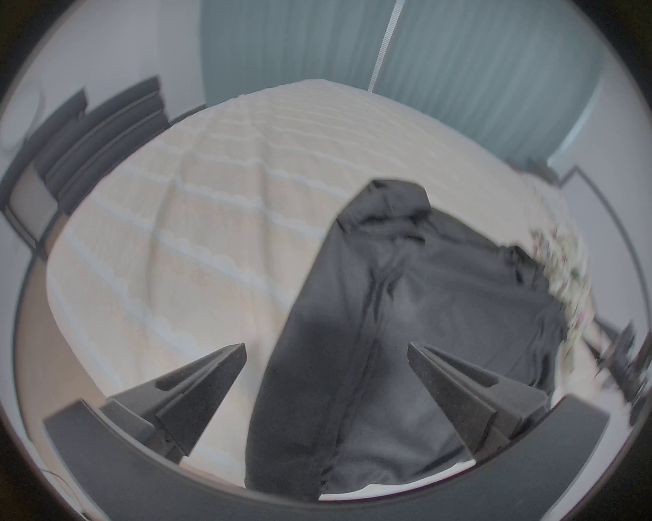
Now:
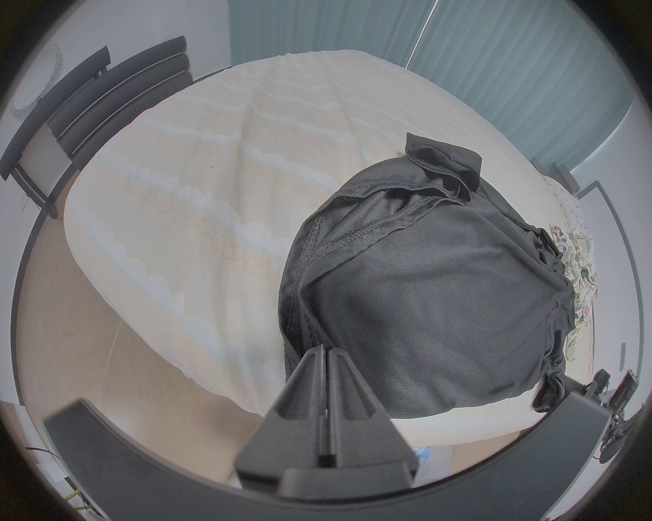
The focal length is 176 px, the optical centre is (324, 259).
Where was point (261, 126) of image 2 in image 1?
[180, 202]
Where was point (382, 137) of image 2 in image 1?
[302, 188]
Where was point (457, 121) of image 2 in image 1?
[414, 140]
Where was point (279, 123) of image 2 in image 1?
[196, 196]
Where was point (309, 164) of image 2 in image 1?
[210, 245]
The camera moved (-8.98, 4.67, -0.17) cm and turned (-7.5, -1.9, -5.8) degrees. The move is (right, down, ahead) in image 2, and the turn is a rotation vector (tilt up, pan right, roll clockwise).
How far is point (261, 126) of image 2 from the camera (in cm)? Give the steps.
Same point in image 1: (180, 202)
Lens distortion: too large to triangulate
Estimated depth ≈ 17.0 cm
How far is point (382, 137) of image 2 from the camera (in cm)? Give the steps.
Same point in image 1: (302, 188)
Lens distortion: too large to triangulate
Estimated depth ≈ 20.3 cm
